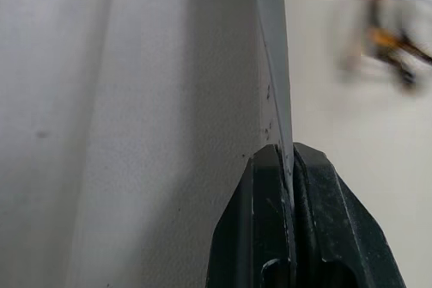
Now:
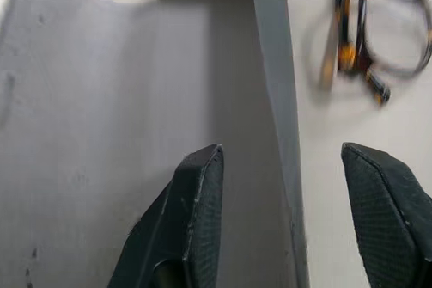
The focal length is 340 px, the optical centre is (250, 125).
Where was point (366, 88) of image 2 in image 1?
[395, 73]
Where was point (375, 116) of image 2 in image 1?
[403, 104]
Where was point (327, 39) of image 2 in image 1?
[357, 15]
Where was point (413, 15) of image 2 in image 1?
out of view
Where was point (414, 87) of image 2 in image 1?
out of view
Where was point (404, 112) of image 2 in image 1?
out of view
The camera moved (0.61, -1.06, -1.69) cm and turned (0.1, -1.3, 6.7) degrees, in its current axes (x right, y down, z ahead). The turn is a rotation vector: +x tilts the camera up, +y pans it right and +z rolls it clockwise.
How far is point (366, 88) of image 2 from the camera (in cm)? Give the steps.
Same point in image 1: (395, 73)
Lens distortion: small
Corrected for the turn = (395, 73) rotated by (-0.1, 1.3, -6.7) degrees = (397, 56)
Shift in y = 56 − 88 = -32 px
Pixels from centre = 56 − 125 = -69 px
Depth = (focal length × move down − pixels from centre × move ahead) / shift = (340 × (-1.06) − (-69) × (-1.69)) / (-32) = (-360.4 − 116.61) / (-32) = -477.01 / (-32) = 14.9 cm
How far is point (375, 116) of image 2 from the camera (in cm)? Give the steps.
Same point in image 1: (403, 104)
Lens distortion: small
Corrected for the turn = (403, 104) rotated by (-0.1, 1.3, -6.7) degrees = (409, 86)
Shift in x = 409 − 375 = 34 px
Pixels from centre = 409 − 250 = 159 px
Depth = (focal length × move right − pixels from centre × move ahead) / shift = (340 × 0.61 − 159 × (-1.69)) / 34 = (207.4 − (-268.71)) / 34 = 476.11 / 34 = 14.0 cm
